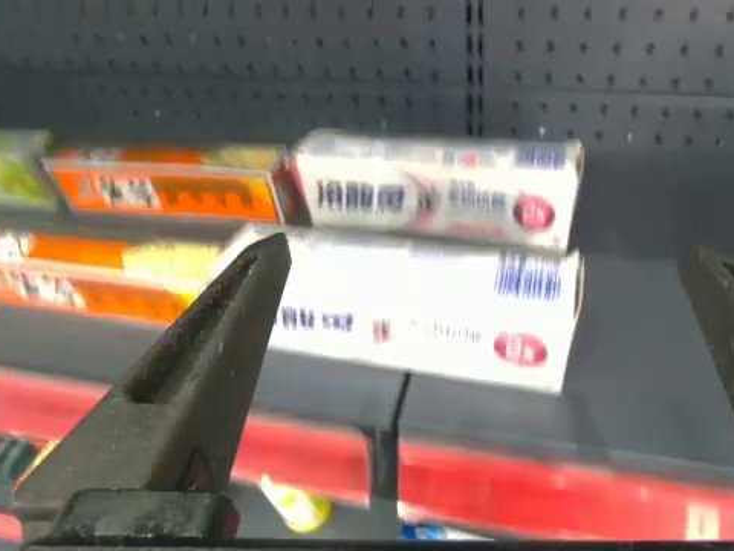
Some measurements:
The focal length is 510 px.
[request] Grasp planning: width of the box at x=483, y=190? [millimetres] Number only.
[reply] 65
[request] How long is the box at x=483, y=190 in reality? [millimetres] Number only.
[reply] 198
